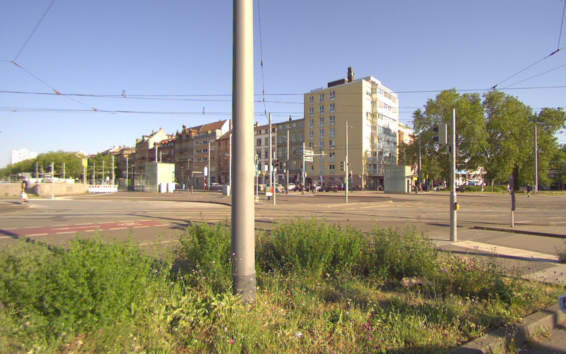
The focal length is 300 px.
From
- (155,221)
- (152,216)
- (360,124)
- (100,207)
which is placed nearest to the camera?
(155,221)

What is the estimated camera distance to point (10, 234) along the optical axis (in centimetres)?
826

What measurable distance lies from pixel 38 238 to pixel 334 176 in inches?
2444

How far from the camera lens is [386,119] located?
6974 centimetres

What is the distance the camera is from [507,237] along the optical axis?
823cm

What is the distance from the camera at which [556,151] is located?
59248 millimetres

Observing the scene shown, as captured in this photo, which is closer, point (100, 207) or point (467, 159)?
point (100, 207)

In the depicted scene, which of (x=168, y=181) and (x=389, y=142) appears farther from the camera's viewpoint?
(x=389, y=142)

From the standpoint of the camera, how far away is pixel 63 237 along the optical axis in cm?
800

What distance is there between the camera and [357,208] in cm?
1646

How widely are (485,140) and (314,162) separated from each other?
35.2 m

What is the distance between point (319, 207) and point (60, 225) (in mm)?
11954

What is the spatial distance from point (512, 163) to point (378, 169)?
2848 centimetres

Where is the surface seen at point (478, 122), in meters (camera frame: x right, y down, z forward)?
(36.70, -9.87, 55.45)

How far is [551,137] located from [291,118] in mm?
52813

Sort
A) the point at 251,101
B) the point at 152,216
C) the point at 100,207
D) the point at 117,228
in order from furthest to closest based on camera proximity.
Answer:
the point at 100,207, the point at 152,216, the point at 117,228, the point at 251,101

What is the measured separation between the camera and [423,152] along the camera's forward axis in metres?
58.4

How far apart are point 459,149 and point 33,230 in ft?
250

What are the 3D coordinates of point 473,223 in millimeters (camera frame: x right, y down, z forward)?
(6707, 1566, 10349)

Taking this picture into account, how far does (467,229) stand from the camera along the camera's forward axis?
9703 mm

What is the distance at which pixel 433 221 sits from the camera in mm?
11606

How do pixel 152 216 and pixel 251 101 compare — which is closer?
pixel 251 101

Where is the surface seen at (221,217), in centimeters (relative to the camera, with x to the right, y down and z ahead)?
(-91, 57, 439)
